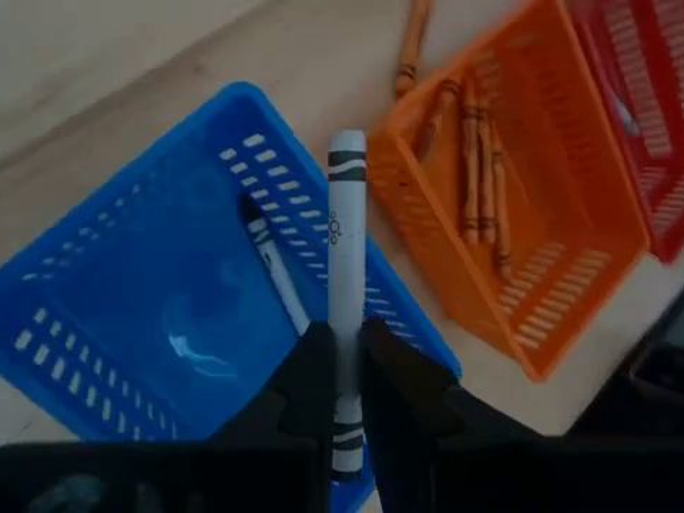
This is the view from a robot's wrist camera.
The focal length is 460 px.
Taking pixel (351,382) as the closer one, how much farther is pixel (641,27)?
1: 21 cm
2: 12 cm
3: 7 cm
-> 1
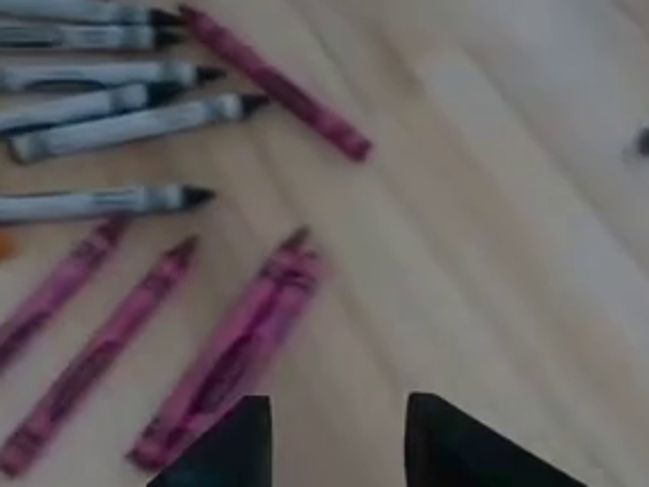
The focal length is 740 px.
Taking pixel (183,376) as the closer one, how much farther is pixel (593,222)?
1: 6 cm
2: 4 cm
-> 2
